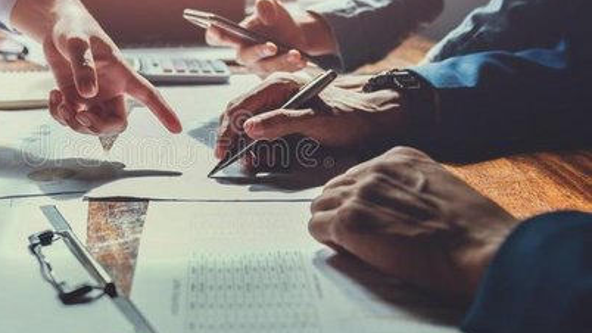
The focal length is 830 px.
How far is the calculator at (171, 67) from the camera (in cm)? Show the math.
Edge pixels: (132, 67), (228, 67)
True size ≈ 13.1 cm
Size in pixels = 228 − 132 = 96 px
Depth = focal length × true size ÷ size in pixels = 830 × 13.1 ÷ 96 = 113.3 cm
